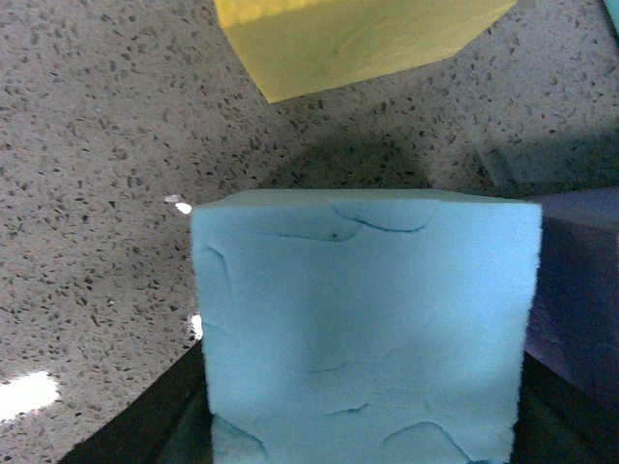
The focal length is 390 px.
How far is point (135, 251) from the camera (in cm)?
12.6
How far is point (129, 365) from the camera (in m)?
0.132
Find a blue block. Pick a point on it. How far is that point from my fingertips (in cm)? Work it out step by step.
Where the fingertips would meet: at (340, 323), depth ≈ 10.0 cm
Blue block: at (364, 311), depth ≈ 6.6 cm
Forward = object depth - fingertip depth = 6.6 - 10.0 = -3.4 cm
Right of the fingertips ≈ 0.1 cm
Down from the fingertips ≈ -1.0 cm
Total distance = √(forward² + right² + down²) = √((-3.4)² + 0.1² + (-1.0)²) = 3.5 cm
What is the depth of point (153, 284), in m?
0.127
